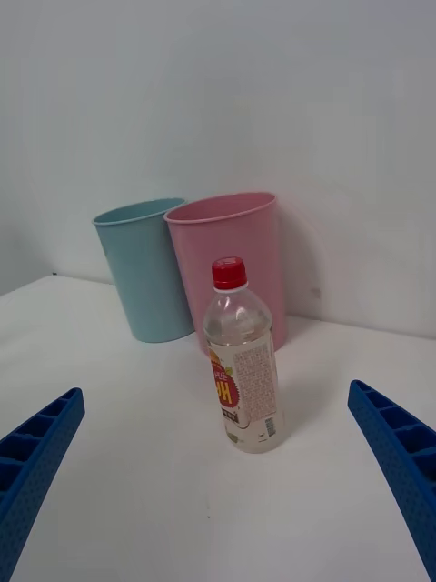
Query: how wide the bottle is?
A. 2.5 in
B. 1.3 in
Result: A.
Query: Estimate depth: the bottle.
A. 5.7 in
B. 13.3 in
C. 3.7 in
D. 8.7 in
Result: B.
